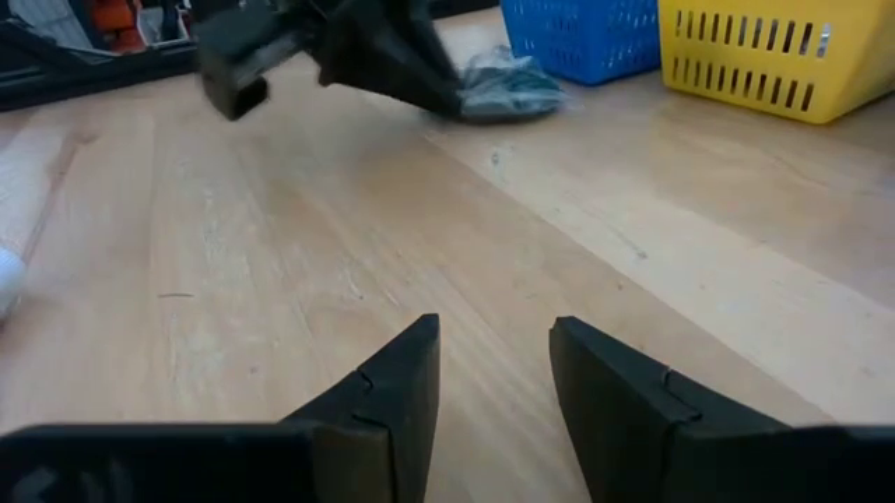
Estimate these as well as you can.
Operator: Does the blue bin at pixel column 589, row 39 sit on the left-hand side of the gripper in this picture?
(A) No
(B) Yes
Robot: A
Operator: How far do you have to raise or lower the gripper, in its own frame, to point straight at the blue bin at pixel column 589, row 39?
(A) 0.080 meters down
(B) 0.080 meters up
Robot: B
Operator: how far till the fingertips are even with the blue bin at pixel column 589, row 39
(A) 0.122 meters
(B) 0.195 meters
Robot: B
